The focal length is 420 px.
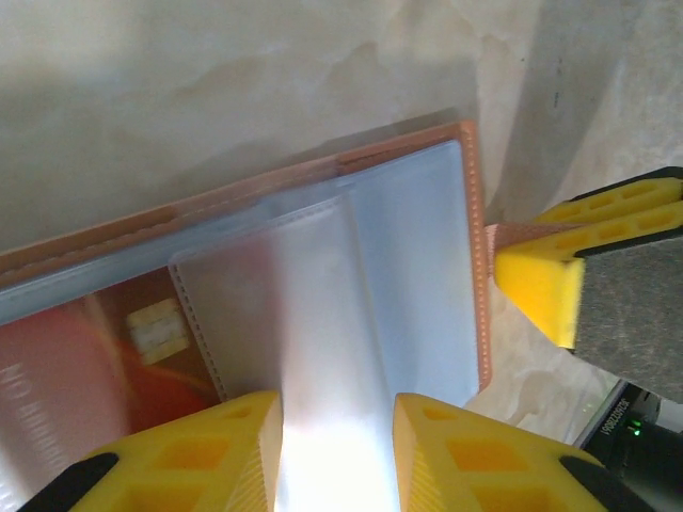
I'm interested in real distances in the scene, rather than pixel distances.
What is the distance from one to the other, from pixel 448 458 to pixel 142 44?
3.55 inches

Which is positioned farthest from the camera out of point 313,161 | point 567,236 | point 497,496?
point 567,236

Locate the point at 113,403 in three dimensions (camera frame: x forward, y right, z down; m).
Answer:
(0.078, -0.041, 0.027)

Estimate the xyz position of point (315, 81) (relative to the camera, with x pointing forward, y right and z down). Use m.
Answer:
(0.103, -0.005, -0.044)

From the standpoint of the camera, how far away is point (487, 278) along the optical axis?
0.532ft

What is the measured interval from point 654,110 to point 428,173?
0.241m

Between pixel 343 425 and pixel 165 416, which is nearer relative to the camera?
pixel 165 416

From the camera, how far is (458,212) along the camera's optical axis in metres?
0.136

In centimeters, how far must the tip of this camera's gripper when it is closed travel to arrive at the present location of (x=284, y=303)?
2.8

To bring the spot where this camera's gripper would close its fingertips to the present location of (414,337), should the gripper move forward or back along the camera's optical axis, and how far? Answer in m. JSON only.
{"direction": "forward", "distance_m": 0.038}

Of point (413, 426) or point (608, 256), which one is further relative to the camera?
point (608, 256)

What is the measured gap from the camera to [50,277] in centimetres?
7.0

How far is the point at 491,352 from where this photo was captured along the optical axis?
17.9cm

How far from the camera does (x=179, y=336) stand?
85mm

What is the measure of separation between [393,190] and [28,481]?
0.100 metres

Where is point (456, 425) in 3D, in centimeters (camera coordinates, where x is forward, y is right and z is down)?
(7.4, 2.2, 3.0)

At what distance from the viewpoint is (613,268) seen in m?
0.120

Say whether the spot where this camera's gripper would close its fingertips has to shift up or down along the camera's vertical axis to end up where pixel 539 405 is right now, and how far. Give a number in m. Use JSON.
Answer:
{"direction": "down", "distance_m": 0.045}

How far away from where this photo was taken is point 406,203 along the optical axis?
0.392 feet

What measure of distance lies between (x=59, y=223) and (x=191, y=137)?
0.098 ft

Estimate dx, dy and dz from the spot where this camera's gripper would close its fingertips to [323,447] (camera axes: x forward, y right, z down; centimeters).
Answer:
(1.9, -0.4, 1.7)

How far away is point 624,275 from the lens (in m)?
0.119

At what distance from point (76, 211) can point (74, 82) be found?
2.2cm

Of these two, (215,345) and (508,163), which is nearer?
(215,345)

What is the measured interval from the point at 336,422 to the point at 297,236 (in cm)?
5.3

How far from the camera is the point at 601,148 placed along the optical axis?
223 millimetres

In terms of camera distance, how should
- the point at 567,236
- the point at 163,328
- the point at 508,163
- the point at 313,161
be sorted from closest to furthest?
1. the point at 163,328
2. the point at 313,161
3. the point at 567,236
4. the point at 508,163
